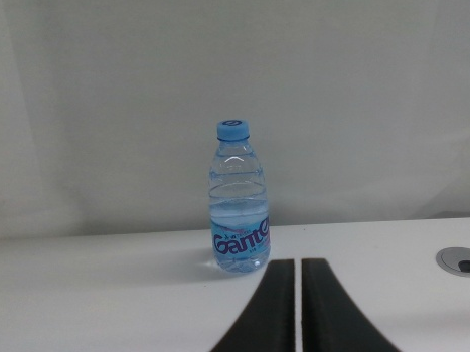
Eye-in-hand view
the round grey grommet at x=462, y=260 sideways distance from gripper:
7.6 in right
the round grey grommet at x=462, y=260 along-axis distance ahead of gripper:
13.7 in
